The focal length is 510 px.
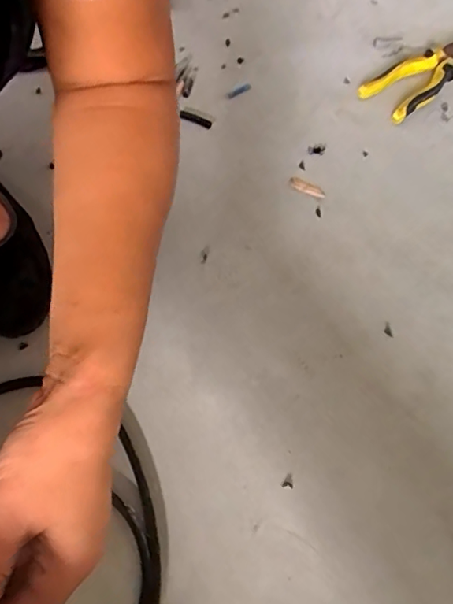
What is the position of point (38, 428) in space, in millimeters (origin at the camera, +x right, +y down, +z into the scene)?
(-87, 59, 226)

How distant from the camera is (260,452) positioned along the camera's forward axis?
1.439ft

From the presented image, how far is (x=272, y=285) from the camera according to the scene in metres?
0.536

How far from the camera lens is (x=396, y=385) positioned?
0.478 m

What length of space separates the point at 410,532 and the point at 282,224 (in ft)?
1.095

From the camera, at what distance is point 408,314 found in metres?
0.522

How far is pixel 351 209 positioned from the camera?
0.588 metres

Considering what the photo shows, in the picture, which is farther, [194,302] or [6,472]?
[194,302]

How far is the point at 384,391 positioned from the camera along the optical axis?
0.473 m

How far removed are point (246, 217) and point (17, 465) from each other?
1.321 ft

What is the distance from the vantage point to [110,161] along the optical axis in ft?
0.987

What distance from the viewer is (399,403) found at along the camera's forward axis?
46.8 centimetres

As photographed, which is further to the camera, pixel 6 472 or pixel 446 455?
pixel 446 455

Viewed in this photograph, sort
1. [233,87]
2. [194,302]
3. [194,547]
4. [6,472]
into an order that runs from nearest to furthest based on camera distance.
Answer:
[6,472]
[194,547]
[194,302]
[233,87]

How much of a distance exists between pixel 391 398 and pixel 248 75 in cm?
45.1

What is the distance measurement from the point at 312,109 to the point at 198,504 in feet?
1.642

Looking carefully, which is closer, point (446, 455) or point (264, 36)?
point (446, 455)

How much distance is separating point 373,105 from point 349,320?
306 millimetres

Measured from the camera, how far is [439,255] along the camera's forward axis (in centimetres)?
55.5

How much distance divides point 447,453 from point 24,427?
374 millimetres

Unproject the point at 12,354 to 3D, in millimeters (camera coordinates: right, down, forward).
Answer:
(-199, 50, 465)

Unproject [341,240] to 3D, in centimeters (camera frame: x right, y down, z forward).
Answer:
(12.5, -6.5, 57.1)

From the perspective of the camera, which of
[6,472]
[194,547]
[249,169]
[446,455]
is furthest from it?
[249,169]
